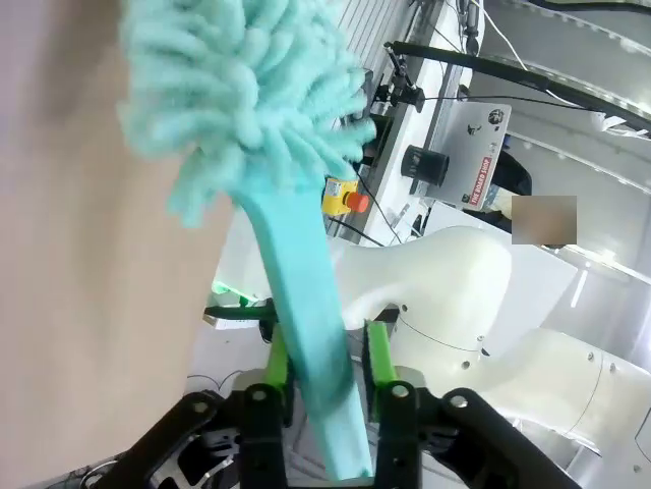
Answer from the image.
Input: Which is at less depth: the spot at (532, 152) or the yellow box at (347, 200)?
Output: The yellow box at (347, 200).
Input: Which is at less depth: the spot at (89, 280) or the spot at (495, 452)?
Output: The spot at (495, 452).
Input: Which is at less depth: the spot at (276, 389) or the spot at (410, 292)?
Output: The spot at (276, 389).
Input: Which is at less depth: the spot at (45, 76) or the spot at (356, 13)?
Output: The spot at (45, 76).
